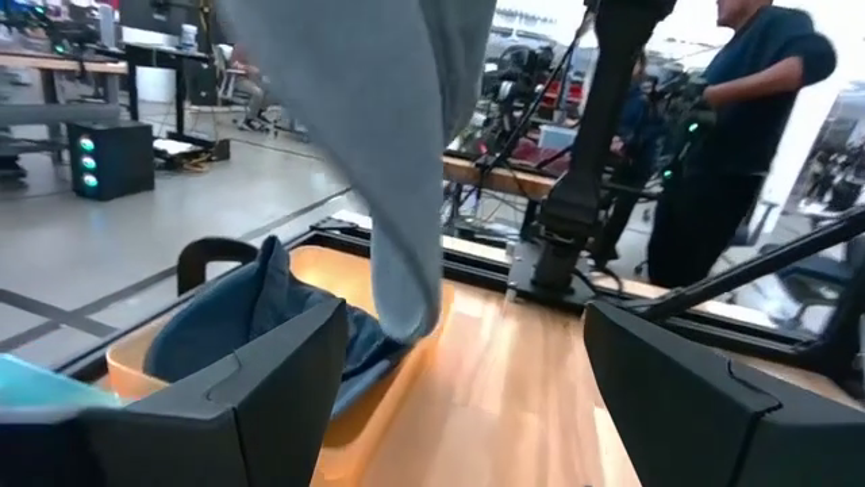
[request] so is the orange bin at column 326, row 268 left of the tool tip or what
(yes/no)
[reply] Yes
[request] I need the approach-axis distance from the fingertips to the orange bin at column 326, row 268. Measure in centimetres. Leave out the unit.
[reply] 38.3
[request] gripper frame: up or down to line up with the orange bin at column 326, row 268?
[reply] down
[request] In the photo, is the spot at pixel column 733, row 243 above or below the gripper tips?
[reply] Above
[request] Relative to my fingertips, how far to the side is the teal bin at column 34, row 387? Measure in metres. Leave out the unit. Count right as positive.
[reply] -0.257
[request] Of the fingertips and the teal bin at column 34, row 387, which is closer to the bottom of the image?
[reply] The teal bin at column 34, row 387
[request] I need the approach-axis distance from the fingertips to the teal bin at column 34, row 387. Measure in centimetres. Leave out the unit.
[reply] 12.3
